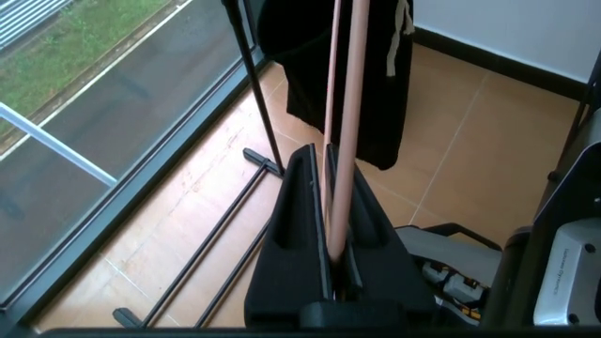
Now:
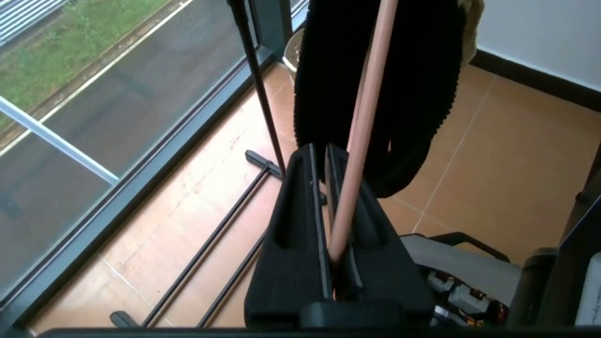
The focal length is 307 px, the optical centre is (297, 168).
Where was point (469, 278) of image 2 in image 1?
[462, 267]
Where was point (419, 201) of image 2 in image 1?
[414, 195]
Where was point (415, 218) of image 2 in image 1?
[411, 211]
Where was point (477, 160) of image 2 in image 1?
[471, 153]
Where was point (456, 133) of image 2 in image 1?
[450, 128]
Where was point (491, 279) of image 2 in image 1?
[483, 268]
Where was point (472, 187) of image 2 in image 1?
[466, 180]
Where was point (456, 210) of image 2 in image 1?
[451, 203]
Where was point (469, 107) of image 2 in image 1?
[462, 102]
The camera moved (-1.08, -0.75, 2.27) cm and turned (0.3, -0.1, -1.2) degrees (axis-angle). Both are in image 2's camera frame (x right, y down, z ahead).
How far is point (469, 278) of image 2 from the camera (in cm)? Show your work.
In image 1: (462, 267)
Lens distortion: small
Without the rotation = (462, 267) rotated by (-0.3, 0.1, 1.2) degrees = (461, 272)
Parallax in x = 461 - 469 = -8 px, too small to triangulate
Estimated depth ~ 83.4 cm
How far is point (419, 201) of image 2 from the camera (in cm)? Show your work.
In image 1: (414, 195)
Lens distortion: small
Without the rotation = (414, 195) rotated by (-0.3, 0.1, 1.2) degrees = (414, 199)
Parallax in x = 414 - 419 = -5 px, too small to triangulate
Estimated depth ~ 129.2 cm
